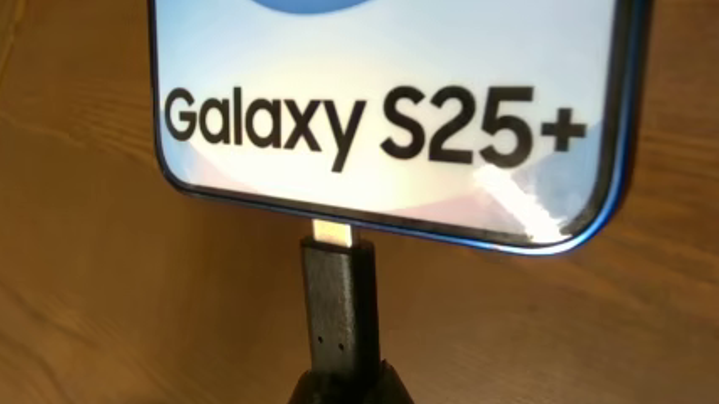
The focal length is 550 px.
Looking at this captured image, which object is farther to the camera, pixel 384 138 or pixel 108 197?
pixel 108 197

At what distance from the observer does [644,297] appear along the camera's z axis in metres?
0.276

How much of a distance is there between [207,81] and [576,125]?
55mm

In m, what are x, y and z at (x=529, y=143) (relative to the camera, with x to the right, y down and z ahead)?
(0.020, -0.007, 0.067)

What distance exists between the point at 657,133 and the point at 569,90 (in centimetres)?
26.0

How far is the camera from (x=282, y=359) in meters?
0.388

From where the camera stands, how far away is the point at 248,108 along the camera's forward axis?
0.276ft

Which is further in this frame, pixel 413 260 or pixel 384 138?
pixel 413 260

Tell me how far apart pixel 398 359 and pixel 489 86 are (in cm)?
29.4

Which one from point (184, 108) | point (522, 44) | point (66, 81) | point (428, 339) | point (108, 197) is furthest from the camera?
point (66, 81)

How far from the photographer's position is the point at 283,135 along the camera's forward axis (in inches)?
3.23

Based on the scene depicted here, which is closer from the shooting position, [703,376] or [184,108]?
[184,108]

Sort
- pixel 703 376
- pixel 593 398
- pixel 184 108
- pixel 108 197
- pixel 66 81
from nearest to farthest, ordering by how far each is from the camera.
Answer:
pixel 184 108 → pixel 703 376 → pixel 593 398 → pixel 108 197 → pixel 66 81

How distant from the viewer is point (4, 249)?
65.1cm

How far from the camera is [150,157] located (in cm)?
52.4

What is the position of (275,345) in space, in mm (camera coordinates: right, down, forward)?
(-62, 105, 394)

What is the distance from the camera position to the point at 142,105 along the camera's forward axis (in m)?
0.550

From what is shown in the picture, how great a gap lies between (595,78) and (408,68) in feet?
0.074

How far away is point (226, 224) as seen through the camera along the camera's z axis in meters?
0.448

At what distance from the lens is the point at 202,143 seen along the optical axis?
89 millimetres

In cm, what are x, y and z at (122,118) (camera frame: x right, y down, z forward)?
(-25.2, -8.8, 56.7)

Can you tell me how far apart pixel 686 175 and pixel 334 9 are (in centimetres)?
26.2

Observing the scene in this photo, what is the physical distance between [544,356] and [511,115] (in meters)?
0.259
